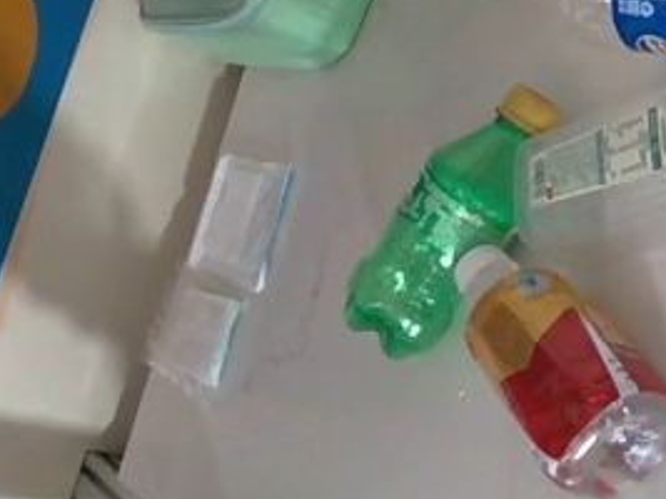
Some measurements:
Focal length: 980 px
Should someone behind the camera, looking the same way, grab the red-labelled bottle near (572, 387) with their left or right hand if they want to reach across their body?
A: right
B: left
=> B: left
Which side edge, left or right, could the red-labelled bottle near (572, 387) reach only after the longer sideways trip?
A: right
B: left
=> B: left
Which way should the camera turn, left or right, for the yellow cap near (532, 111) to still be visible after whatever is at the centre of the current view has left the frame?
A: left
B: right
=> B: right
